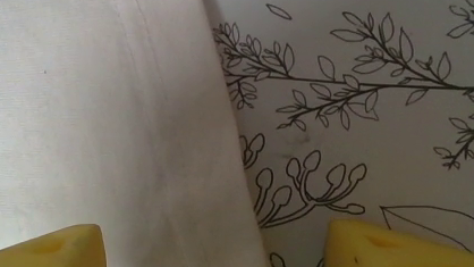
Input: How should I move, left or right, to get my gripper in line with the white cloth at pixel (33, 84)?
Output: left
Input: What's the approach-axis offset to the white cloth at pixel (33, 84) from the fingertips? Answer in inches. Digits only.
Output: 1.1
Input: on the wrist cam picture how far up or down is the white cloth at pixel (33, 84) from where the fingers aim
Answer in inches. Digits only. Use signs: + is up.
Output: 0.9
